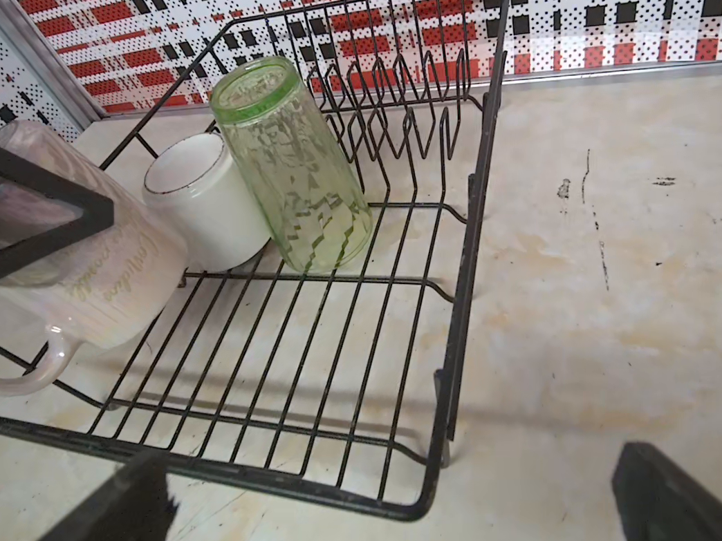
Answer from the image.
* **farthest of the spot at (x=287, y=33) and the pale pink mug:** spot at (x=287, y=33)
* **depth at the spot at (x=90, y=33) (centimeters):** 69.9
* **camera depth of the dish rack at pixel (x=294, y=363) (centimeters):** 36.3
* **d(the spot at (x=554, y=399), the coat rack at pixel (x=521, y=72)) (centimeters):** Not in this picture.
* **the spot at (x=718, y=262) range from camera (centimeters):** 30.0
